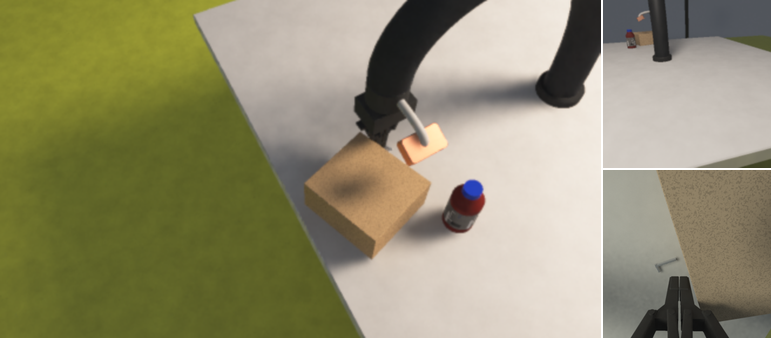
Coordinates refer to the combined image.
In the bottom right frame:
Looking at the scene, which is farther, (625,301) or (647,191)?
(625,301)

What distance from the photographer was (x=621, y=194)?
0.14m

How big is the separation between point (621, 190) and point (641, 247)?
71 mm

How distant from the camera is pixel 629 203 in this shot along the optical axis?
0.470ft

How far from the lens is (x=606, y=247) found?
16.6 cm

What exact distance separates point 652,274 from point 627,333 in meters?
0.16

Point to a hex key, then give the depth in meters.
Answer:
(663, 263), 0.176 meters

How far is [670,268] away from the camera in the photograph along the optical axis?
18.5 cm

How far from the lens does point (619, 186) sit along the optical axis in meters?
0.14

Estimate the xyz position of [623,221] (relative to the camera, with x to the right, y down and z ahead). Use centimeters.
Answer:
(-8.0, -4.1, 15.2)

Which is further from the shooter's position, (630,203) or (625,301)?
(625,301)

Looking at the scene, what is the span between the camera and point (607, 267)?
18.0cm

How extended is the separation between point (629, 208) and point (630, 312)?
0.604ft

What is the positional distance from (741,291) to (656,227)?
0.12 m

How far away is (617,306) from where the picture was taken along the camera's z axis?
21.6 cm

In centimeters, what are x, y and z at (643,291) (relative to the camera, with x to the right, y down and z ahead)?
(-7.2, 6.2, 20.2)

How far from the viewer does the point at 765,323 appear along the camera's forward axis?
0.24 metres

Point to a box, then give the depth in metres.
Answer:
(733,237), 0.088 metres
